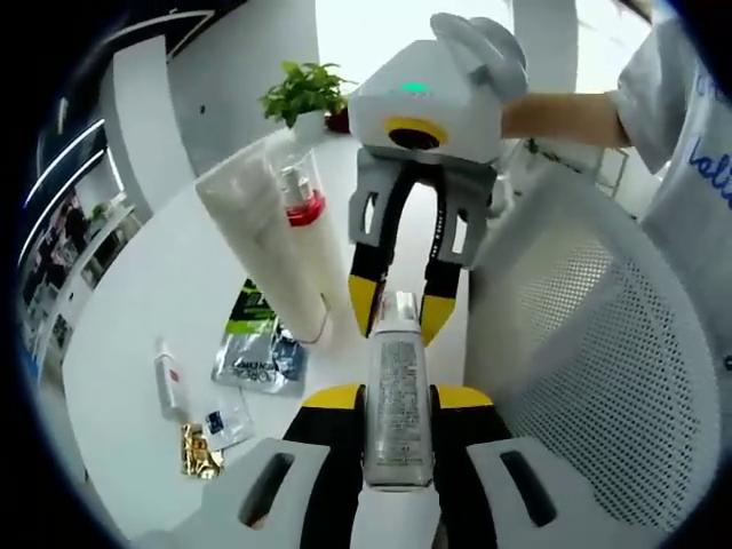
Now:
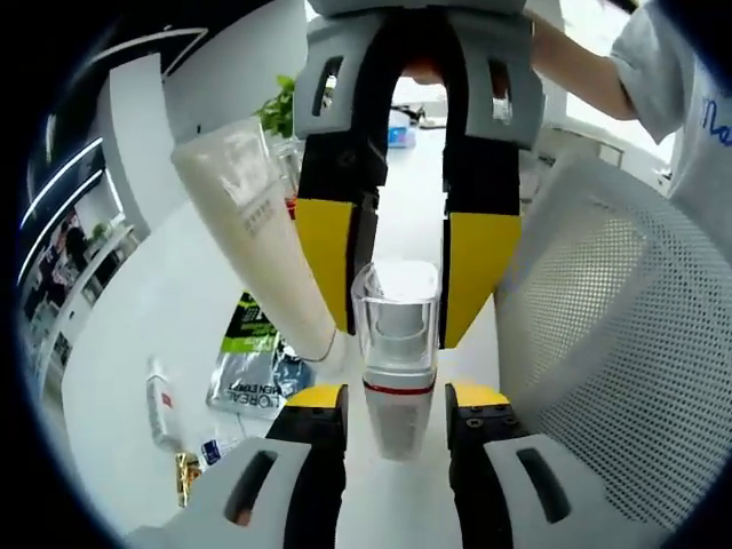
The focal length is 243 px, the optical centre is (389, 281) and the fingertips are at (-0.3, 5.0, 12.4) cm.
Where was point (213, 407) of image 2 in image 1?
[217, 382]
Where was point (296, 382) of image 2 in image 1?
[291, 360]
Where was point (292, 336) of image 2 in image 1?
[290, 323]
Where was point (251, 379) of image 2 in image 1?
[252, 357]
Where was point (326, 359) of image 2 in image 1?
[317, 341]
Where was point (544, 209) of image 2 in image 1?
[527, 213]
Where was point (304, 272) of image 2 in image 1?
[302, 271]
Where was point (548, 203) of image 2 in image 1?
[531, 208]
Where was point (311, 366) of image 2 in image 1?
[305, 347]
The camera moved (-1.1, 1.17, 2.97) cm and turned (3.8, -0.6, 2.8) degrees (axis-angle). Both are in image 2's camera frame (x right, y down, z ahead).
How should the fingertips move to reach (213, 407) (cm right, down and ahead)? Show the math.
Match in image 1: (217, 382)
Lens distortion: too large to triangulate
Depth ≈ 16.2 cm
Right of the camera ≈ -16.7 cm
Down from the camera ≈ 12.0 cm
Offset = (right, down, depth) - fingertips = (-16.7, 12.0, 16.2) - (-0.3, 5.0, 12.4) = (-16.4, 7.0, 3.8) cm
Between the fingers? no
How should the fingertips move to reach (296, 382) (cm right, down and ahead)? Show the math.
Match in image 1: (291, 360)
Lens distortion: too large to triangulate
Depth ≈ 18.0 cm
Right of the camera ≈ -7.7 cm
Down from the camera ≈ 8.4 cm
Offset = (right, down, depth) - fingertips = (-7.7, 8.4, 18.0) - (-0.3, 5.0, 12.4) = (-7.4, 3.4, 5.6) cm
Between the fingers? no
